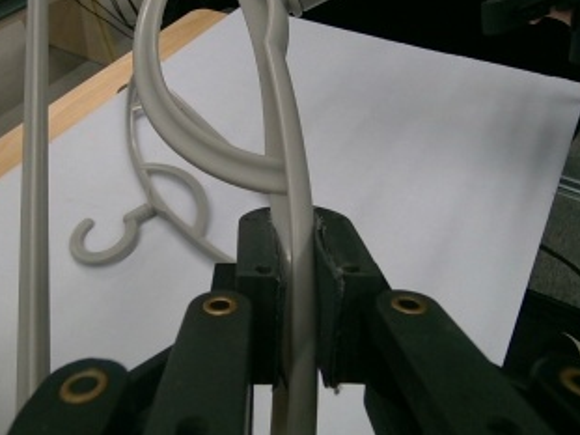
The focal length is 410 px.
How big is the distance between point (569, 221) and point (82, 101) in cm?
128.9

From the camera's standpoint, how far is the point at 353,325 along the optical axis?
3.01 inches

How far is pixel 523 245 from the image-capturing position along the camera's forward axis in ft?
1.20

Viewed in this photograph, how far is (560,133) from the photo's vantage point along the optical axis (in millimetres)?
460

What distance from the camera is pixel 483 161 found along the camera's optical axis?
1.419 ft

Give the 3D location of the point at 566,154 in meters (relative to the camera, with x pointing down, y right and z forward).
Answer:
(-0.065, 0.280, 0.440)

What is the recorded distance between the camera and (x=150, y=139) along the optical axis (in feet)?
1.48

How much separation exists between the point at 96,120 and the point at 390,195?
0.36 metres

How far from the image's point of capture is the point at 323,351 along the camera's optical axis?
83mm

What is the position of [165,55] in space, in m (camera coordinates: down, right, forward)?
(-0.246, -0.190, 0.597)

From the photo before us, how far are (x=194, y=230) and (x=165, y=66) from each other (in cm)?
30.5

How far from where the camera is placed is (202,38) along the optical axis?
601mm

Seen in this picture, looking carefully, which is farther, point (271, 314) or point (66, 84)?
point (66, 84)

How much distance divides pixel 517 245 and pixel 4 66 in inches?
81.10

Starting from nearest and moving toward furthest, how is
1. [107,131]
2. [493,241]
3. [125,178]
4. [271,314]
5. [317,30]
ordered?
[271,314] → [493,241] → [125,178] → [107,131] → [317,30]

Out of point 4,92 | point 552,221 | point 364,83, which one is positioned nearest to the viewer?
point 364,83

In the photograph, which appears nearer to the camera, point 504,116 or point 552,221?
point 504,116

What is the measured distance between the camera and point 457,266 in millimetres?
353

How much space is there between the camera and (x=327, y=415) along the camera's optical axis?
0.904 ft

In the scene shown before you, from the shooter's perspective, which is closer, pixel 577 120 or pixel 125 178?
pixel 125 178

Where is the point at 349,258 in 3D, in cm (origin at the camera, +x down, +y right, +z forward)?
(0.8, 1.1, 8.1)

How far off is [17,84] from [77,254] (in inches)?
64.95

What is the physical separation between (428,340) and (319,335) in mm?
28
